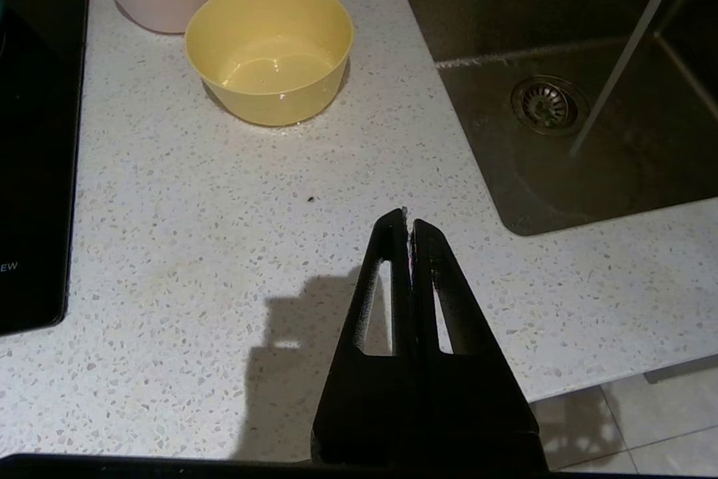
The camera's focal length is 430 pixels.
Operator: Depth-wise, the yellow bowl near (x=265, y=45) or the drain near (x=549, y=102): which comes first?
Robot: The yellow bowl.
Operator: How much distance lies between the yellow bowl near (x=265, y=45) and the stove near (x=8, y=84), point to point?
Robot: Around 19.7 cm.
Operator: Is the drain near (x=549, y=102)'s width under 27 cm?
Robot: Yep.
